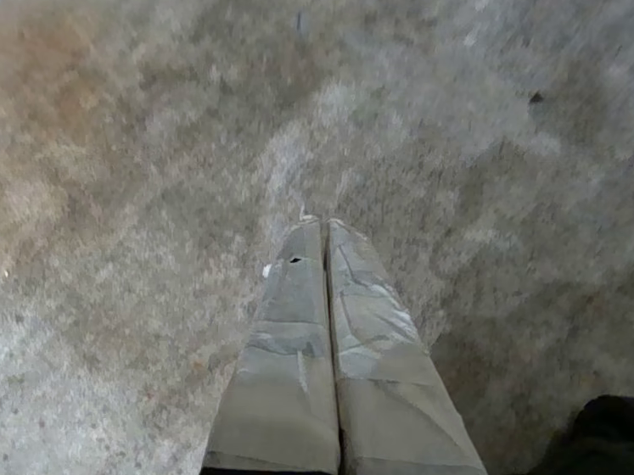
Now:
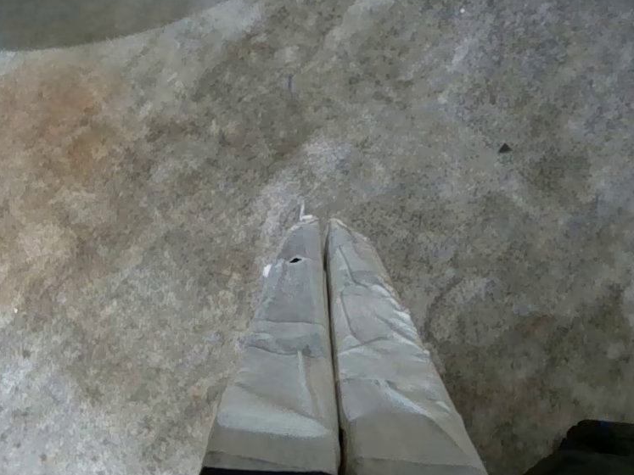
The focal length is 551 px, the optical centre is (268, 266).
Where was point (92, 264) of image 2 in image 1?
[85, 224]
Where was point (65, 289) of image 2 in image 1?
[57, 251]
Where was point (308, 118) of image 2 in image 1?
[319, 63]
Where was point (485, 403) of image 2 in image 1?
[500, 373]
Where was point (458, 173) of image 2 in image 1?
[484, 126]
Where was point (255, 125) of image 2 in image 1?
[259, 70]
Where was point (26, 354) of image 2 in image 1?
[19, 319]
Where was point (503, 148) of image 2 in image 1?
[535, 98]
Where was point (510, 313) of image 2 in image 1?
[532, 279]
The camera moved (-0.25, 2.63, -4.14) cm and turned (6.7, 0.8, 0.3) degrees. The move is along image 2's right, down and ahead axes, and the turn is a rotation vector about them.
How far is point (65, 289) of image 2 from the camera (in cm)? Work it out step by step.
Same point in image 1: (57, 251)
Lens distortion: small
Without the rotation = (57, 251) rotated by (-6.7, -0.8, -0.3) degrees = (47, 317)
Shift in y = 317 - 289 = 28 px
Pixels from centre = 317 - 266 = 51 px
Depth = (focal length * move down - pixels from centre * move ahead) / shift = (551 * 2.63 - 51 * (-4.14)) / 28 = (1449.13 - (-211.14)) / 28 = 1660.27 / 28 = 59.3 cm
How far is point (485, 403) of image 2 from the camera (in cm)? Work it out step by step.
Same point in image 1: (500, 373)
Lens distortion: small
Without the rotation = (500, 373) rotated by (-6.7, -0.8, -0.3) degrees = (499, 440)
Shift in y = 440 - 403 = 37 px
Pixels from centre = 440 - 266 = 174 px
Depth = (focal length * move down - pixels from centre * move ahead) / shift = (551 * 2.63 - 174 * (-4.14)) / 37 = (1449.13 - (-720.36)) / 37 = 2169.49 / 37 = 58.6 cm
